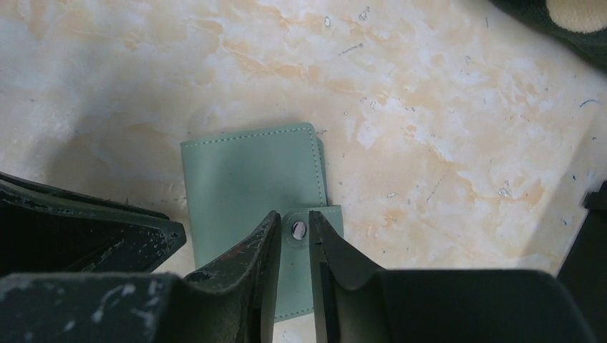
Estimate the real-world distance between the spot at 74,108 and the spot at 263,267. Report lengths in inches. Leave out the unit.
5.6
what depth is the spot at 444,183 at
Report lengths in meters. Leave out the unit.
0.207
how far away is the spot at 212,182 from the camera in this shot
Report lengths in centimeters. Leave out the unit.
16.0
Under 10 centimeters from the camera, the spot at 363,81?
Nope
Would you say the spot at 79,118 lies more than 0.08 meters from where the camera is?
Yep
